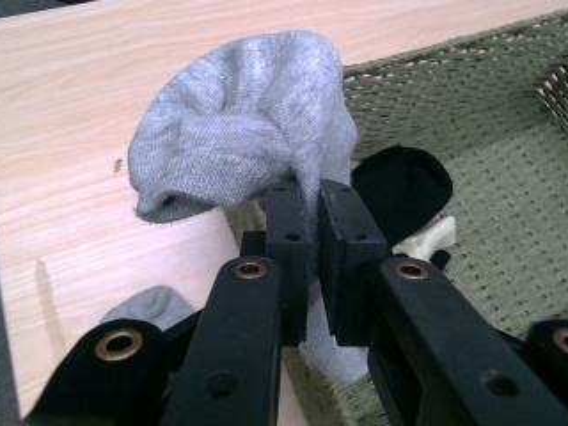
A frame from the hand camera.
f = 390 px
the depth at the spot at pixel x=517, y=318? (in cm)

The spot at pixel x=517, y=318 lies at roughly 32.7 cm from the camera.

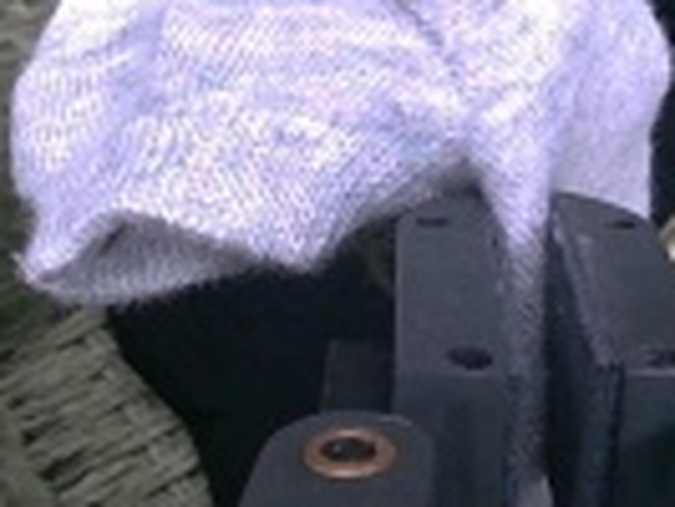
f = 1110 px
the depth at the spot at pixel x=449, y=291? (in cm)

The spot at pixel x=449, y=291 lies at roughly 9.3 cm from the camera.

